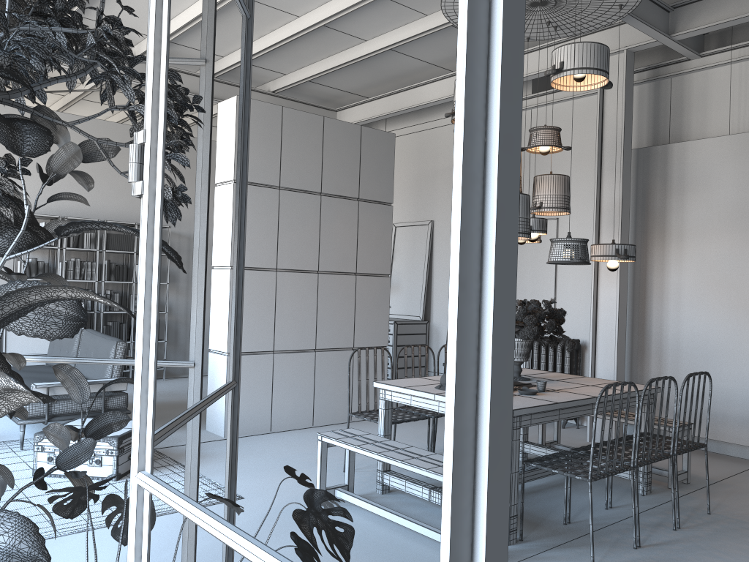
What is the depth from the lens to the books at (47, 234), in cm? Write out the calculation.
Edge pixels: (45, 221), (47, 243)
Physical span across the view ≈ 29.1 cm
Apparent span = √((47 - 45)² + (243 - 221)²) = 22 px
Focal length ≈ 650 px
Depth = focal length × physical span / apparent span = 650 × 29.1 / 22 = 859.8 cm
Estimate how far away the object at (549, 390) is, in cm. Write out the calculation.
Edge pixels: (538, 391), (561, 390)
Physical span across the view ≈ 15.8 cm
Apparent span = √((561 - 538)² + (391 - 390)²) = 23 px
Depth = focal length × physical span / apparent span = 650 × 15.8 / 23 = 446.5 cm
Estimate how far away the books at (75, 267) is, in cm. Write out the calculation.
Edge pixels: (75, 258), (75, 279)
Physical span across the view ≈ 29.5 cm
Apparent span = 279 - 258 = 21 px
Depth = focal length × physical span / apparent span = 650 × 29.5 / 21 = 913.1 cm
